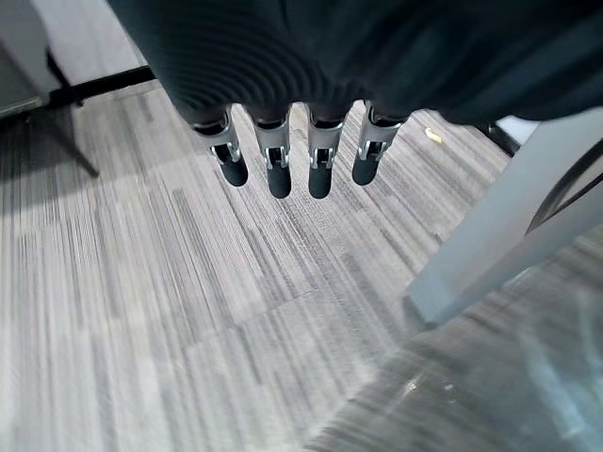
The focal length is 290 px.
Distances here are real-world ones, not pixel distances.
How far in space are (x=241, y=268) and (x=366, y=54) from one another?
24.29 inches

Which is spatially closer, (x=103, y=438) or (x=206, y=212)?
(x=103, y=438)

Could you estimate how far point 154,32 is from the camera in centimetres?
6.4

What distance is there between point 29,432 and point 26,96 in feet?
2.15

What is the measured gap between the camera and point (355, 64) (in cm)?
6.6

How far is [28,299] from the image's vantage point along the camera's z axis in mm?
624

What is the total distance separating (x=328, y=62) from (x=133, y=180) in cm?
84.9

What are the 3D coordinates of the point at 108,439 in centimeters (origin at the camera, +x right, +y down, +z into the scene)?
(-33.6, 33.1, 49.4)

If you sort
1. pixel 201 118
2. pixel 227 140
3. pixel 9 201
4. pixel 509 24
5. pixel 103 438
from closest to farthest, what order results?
pixel 509 24, pixel 201 118, pixel 227 140, pixel 103 438, pixel 9 201

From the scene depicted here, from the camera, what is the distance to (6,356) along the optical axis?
0.56 metres

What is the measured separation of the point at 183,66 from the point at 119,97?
105.2 centimetres

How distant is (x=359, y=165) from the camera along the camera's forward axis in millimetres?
167

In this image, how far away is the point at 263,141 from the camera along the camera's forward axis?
14.2cm

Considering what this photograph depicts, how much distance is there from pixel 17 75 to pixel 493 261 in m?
0.90

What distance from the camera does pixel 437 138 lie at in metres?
0.84

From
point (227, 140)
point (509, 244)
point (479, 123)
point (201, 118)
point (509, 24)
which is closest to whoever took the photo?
point (509, 24)

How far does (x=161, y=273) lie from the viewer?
641 mm

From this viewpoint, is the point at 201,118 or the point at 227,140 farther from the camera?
the point at 227,140

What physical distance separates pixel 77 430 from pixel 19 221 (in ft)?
1.72

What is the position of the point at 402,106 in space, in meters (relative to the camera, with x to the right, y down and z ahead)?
(0.023, -0.034, 0.073)

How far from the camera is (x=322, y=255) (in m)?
0.67

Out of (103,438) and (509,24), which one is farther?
(103,438)

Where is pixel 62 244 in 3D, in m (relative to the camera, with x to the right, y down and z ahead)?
(-0.561, 0.004, 0.672)
